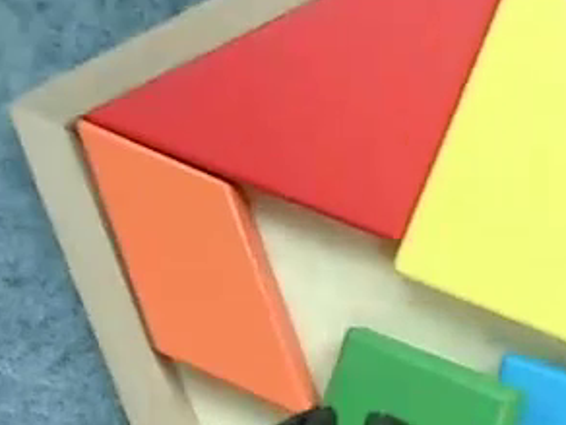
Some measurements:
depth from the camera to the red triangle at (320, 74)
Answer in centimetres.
16.7cm
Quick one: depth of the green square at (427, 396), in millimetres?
153mm
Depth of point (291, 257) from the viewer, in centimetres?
17.3cm
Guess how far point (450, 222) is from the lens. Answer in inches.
6.2in
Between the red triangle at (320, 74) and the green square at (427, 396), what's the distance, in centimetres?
6.3cm
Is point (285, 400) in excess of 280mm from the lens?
No
